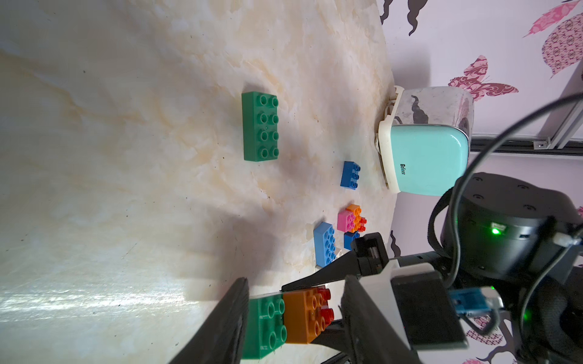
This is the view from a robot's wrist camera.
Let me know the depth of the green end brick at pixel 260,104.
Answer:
It's about 19.1 centimetres away.
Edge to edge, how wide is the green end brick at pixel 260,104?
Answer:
About 3.5 centimetres across.
